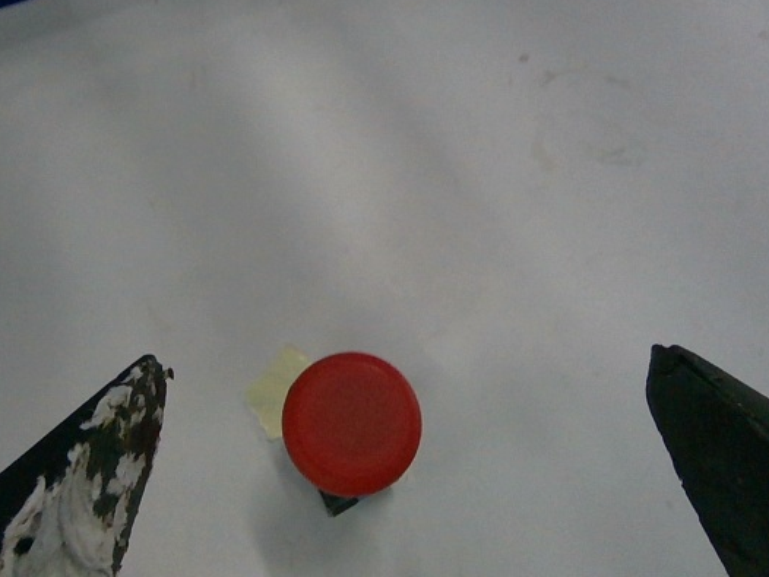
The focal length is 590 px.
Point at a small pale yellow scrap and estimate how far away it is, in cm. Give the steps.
Location: (269, 389)
Endpoints: (259, 425), (290, 346)
Size in the image = √((290 − 259)² + (425 − 346)²) = 85 px
True size ≈ 3.3 cm
Depth = focal length × true size / size in the image = 590 × 3.3 / 85 = 22.9 cm
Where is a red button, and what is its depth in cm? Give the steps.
Location: (350, 422)
Endpoints: (301, 373), (401, 474)
Size in the image = √((401 − 301)² + (474 − 373)²) = 142 px
True size ≈ 3.7 cm
Depth = focal length × true size / size in the image = 590 × 3.7 / 142 = 15.4 cm
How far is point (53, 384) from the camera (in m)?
0.230
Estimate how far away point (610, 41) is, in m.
0.331
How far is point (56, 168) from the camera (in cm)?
27.7
